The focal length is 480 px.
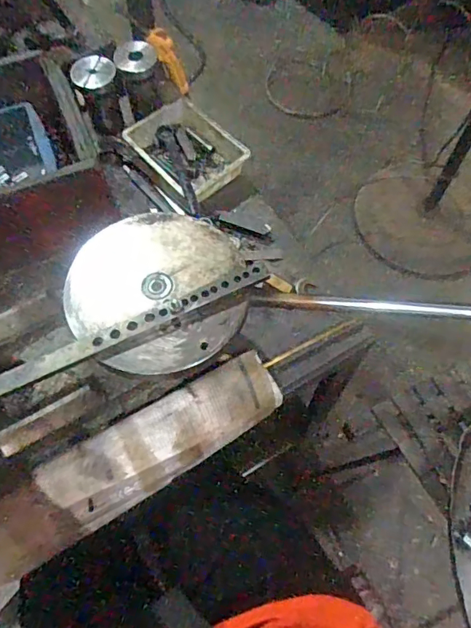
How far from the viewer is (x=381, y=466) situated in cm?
59.0

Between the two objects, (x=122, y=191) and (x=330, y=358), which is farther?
(x=122, y=191)

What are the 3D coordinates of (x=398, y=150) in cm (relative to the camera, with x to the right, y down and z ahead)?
(52.5, -52.5, 153.0)

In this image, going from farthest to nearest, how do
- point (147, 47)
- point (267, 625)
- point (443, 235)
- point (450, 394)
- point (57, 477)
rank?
point (443, 235), point (147, 47), point (450, 394), point (57, 477), point (267, 625)

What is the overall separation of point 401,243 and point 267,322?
1166mm

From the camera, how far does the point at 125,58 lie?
2.400 feet

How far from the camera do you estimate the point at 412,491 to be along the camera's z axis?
56.7 cm

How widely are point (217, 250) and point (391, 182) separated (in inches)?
48.18

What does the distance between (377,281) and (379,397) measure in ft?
3.70

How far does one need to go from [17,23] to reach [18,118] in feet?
0.78

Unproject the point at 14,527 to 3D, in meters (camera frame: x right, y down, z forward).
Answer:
(-0.241, 0.233, 0.518)

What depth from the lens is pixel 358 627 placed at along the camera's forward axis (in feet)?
1.51

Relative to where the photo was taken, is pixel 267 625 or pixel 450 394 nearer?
pixel 267 625

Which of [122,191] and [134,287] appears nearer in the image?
[134,287]

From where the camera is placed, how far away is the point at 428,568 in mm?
528

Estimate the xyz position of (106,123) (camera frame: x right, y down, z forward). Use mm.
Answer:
(-206, -303, 758)

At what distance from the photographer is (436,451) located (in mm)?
583

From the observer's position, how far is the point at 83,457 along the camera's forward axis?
53.6 centimetres

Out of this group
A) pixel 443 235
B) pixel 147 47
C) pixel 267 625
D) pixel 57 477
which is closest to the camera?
pixel 267 625

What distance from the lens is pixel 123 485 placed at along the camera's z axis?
0.55 metres

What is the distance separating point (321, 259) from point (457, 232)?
0.47m

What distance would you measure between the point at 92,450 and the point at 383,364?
37.7 centimetres

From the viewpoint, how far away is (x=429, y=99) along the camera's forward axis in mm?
1464
